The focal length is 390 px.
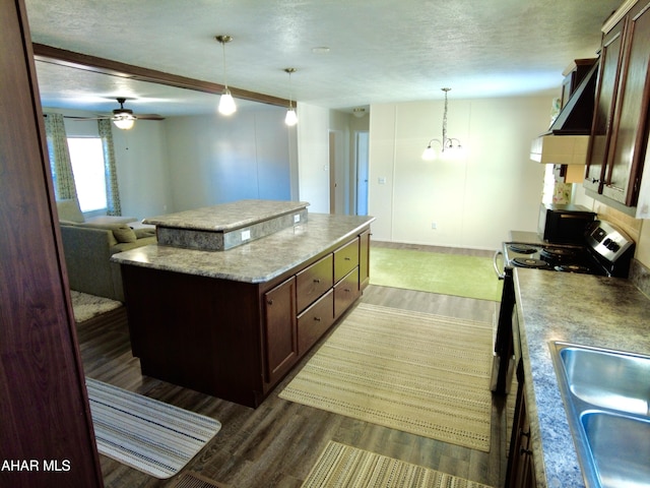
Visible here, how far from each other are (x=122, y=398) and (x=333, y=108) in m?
6.26

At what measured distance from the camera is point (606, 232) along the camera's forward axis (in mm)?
2389

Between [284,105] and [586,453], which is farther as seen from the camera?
[284,105]

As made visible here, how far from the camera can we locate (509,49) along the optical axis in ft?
10.0

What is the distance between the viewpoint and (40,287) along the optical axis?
1.20 meters

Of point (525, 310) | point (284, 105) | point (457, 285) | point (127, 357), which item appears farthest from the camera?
point (284, 105)

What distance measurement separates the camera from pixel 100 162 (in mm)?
7738

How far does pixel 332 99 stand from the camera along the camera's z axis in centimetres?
598

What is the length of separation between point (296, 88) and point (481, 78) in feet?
7.20

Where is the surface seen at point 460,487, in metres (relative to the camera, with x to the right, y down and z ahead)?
(0.66, 1.18, 1.88)

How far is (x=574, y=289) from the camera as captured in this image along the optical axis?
2010 millimetres

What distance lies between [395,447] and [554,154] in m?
1.94

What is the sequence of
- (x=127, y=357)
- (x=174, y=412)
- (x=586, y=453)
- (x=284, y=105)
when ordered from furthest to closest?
(x=284, y=105), (x=127, y=357), (x=174, y=412), (x=586, y=453)

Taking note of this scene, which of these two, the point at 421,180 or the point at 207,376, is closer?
the point at 207,376

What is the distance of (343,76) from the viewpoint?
161 inches

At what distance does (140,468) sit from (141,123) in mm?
7952

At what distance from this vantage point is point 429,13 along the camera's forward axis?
7.39ft

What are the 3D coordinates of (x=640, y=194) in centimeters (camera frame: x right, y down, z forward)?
(113, -18, 139)

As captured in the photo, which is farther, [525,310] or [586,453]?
[525,310]

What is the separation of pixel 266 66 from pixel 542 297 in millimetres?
2992

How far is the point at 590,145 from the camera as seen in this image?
2.17 metres

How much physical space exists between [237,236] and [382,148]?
4483 mm

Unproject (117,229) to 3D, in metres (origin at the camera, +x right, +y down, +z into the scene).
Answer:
(-2.23, -0.16, 4.18)
